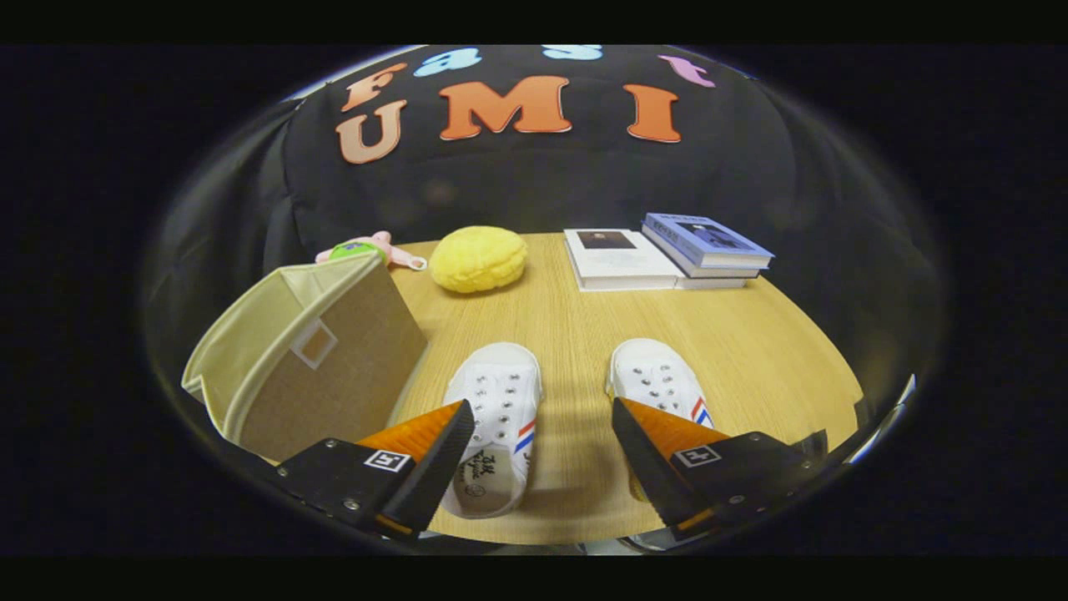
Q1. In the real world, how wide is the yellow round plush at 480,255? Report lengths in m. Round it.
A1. 0.09 metres.

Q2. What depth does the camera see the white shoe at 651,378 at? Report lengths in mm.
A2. 155 millimetres.

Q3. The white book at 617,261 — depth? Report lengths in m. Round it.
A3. 0.34 metres.

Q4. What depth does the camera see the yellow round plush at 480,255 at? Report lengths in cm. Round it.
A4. 29 centimetres.

